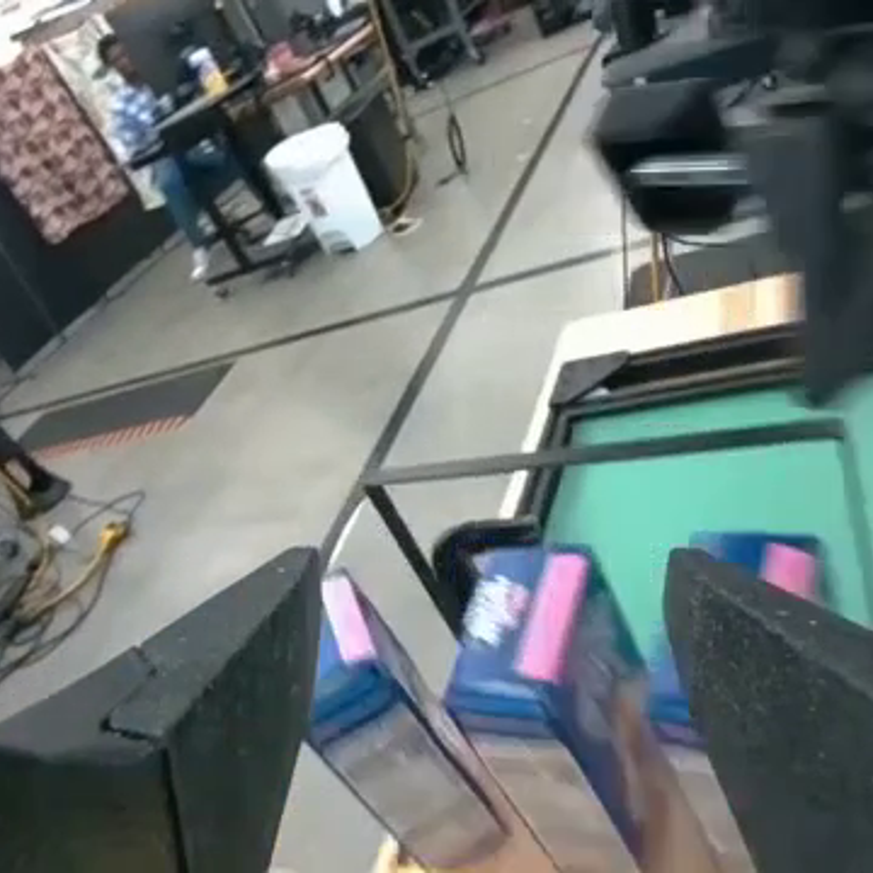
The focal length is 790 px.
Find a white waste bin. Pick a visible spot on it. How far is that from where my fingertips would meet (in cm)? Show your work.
Where the fingertips would meet: at (496, 581), depth ≈ 11.0 cm
White waste bin: at (311, 166), depth ≈ 401.6 cm
Forward = object depth − fingertip depth = 401.6 − 11.0 = 390.6 cm
Right of the fingertips ≈ -58.4 cm
Down from the fingertips ≈ -144.3 cm
Total distance = √(forward² + right² + down²) = √(390.6² + (-58.4)² + (-144.3)²) = 420.5 cm
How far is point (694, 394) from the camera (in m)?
0.59
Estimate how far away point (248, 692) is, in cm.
7.6
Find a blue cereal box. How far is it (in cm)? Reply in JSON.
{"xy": [544, 694], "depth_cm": 24.7}
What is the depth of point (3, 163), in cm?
493.4
